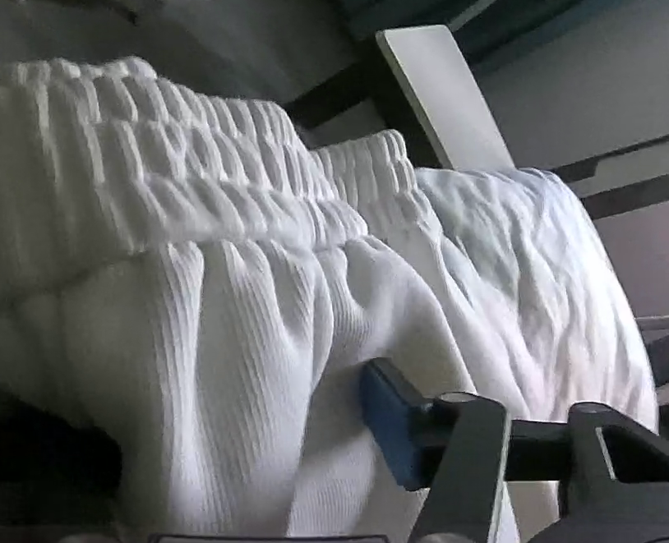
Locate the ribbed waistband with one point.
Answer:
(142,161)

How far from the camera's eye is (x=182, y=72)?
1201 millimetres

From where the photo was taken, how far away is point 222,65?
51.40 inches

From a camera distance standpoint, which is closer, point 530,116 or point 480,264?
point 480,264

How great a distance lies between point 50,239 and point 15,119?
25 mm

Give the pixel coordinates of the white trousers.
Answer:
[232,309]

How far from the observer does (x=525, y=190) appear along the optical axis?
1.724ft

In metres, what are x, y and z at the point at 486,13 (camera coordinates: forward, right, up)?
(1.627, 0.454, 0.731)

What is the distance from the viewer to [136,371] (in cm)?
9.4

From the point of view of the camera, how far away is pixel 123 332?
0.10 meters

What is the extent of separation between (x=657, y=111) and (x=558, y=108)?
305mm

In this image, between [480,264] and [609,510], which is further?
[480,264]

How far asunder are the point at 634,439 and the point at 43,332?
100mm

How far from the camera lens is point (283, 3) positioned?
1607mm

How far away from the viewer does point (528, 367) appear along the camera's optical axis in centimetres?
37.0

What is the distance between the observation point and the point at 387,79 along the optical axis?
1033 mm

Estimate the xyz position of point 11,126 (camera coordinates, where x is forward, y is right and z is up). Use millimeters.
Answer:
(100, -60, 26)

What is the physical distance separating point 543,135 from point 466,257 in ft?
4.83

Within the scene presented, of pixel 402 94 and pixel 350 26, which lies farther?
pixel 350 26
